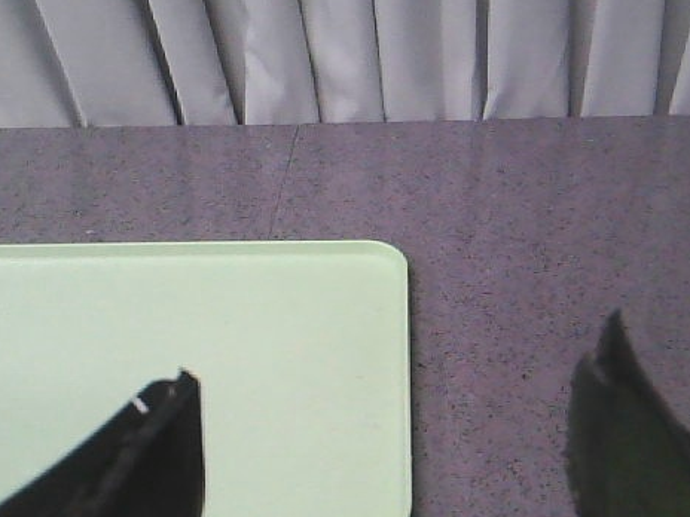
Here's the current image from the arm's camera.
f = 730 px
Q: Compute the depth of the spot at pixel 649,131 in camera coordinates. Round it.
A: Roughly 72 cm.
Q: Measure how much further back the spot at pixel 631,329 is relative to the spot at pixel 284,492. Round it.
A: 9 cm behind.
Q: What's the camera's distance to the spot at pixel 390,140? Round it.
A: Looks like 73 cm.
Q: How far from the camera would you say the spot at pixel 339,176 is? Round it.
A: It's roughly 68 cm from the lens.
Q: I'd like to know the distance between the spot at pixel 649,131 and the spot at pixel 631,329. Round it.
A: I get 30 cm.
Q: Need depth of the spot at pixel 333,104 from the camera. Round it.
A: Maybe 77 cm.
